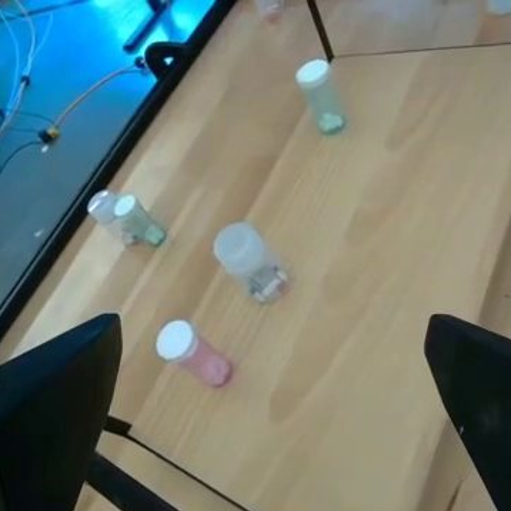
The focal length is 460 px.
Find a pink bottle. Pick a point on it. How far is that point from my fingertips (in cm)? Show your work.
Where the fingertips would meet: at (272, 342), depth ≈ 11.0 cm
Pink bottle: at (183, 348), depth ≈ 28.5 cm
Forward = object depth - fingertip depth = 28.5 - 11.0 = 17.5 cm
Right of the fingertips ≈ -3.9 cm
Down from the fingertips ≈ 3.4 cm
Straight-line distance = sqrt(forward^2 + right^2 + down^2) = sqrt(17.5^2 + (-3.9)^2 + 3.4^2) = 18.2 cm
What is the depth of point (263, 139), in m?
0.524
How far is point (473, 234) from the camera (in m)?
0.306
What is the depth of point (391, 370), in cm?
28.3
